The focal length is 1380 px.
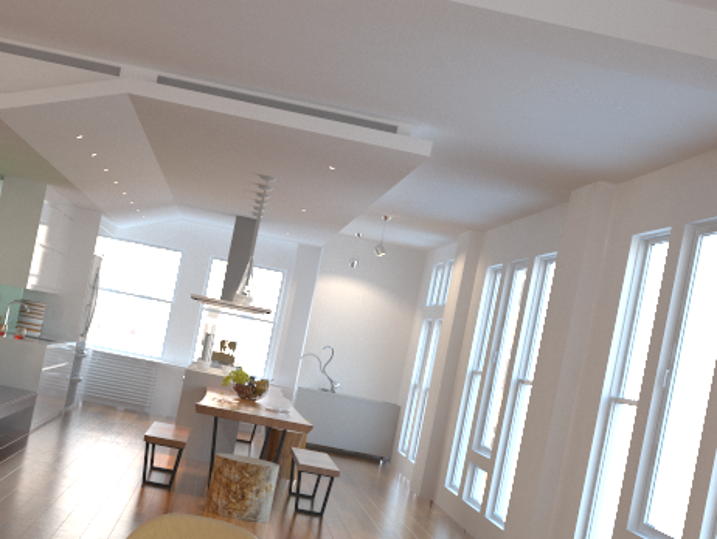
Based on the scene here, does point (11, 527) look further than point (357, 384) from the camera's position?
No

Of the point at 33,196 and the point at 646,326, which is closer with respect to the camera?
the point at 646,326

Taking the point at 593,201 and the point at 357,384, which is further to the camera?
the point at 357,384

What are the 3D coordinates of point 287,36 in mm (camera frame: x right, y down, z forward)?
(-332, -1092, 6534)

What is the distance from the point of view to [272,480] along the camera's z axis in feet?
31.7

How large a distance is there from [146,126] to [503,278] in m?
4.08

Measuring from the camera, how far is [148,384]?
58.3 feet

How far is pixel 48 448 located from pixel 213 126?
4.14 m

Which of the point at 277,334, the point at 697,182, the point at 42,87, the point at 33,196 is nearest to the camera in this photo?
the point at 697,182

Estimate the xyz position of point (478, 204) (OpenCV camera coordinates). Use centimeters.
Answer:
(100, -54, 1152)

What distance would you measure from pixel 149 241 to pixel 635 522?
11439mm

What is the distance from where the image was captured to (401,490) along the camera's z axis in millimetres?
13961

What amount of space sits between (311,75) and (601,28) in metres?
2.57

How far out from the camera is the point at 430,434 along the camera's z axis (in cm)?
1364

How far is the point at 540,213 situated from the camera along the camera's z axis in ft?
36.7

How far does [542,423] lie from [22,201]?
5821 millimetres

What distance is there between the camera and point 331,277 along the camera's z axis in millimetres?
17512

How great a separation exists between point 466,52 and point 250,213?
8.76 m

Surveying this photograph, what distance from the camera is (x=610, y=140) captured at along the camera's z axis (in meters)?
7.54

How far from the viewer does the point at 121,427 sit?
1482 centimetres

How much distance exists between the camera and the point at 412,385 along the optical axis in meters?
16.6

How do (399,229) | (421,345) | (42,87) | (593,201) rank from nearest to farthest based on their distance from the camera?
(42,87), (593,201), (399,229), (421,345)

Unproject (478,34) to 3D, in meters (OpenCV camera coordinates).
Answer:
(0.47, -0.92, 5.44)
